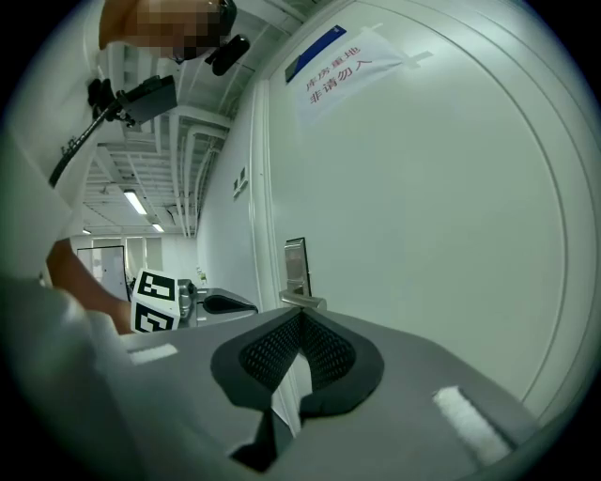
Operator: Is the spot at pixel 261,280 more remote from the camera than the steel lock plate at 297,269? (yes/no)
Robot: yes
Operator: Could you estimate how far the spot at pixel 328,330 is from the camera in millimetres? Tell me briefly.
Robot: 75 millimeters, roughly.
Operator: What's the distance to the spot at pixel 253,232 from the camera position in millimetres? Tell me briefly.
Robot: Depth: 476 millimeters.
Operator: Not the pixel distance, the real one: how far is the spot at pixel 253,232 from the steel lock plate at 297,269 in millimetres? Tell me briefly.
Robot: approx 231 millimeters
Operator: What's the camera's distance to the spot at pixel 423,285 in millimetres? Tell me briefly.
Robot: About 150 millimeters.
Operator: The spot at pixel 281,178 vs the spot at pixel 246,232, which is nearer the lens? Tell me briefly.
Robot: Looks like the spot at pixel 281,178.
